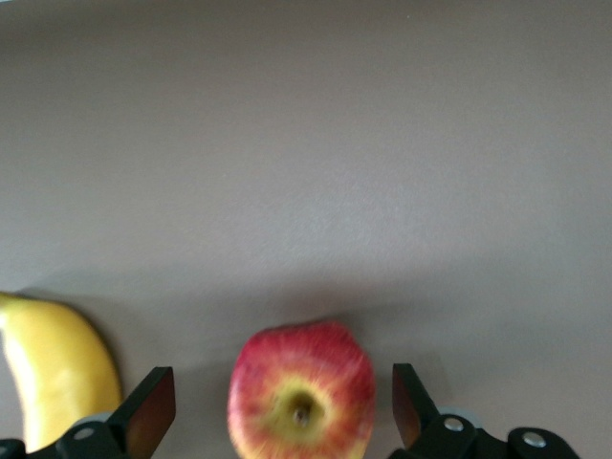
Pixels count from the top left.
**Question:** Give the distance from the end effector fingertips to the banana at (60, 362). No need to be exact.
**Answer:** It's 0.12 meters.

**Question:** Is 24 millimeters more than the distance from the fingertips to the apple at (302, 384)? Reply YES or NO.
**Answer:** YES

